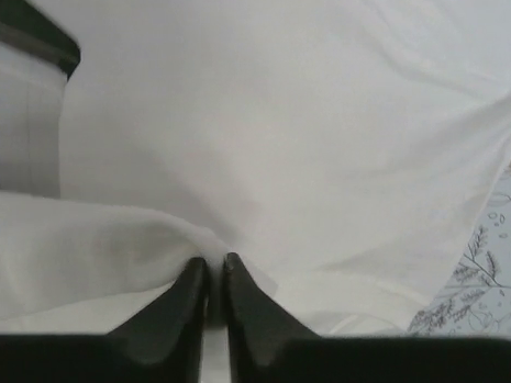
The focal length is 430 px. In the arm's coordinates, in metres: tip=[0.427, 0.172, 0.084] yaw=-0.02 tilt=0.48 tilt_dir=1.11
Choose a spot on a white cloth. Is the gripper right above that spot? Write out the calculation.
White cloth: at (322, 101)
Spot straight below the gripper: (214, 260)
Error right in the image ≈ 0.067 m
Error up in the image ≈ 0.037 m
Image right, in the arm's axes = (cos(yaw), sin(yaw)) = (cos(-0.02), sin(-0.02)) = (1.000, -0.020)
Image up, in the arm's axes = (-sin(yaw), cos(yaw)) = (0.020, 1.000)
Move = error right × image right + error up × image up = 0.067 × (1.000, -0.020) + 0.037 × (0.020, 1.000) = (0.068, 0.036) m
Target = tip + move = (0.427, 0.172) + (0.068, 0.036) = (0.495, 0.208) m
Distance to move = √(0.068² + 0.036²) = 0.077 m
Lined up (within 0.02 m)? 0.077 ≥ 0.02, so no
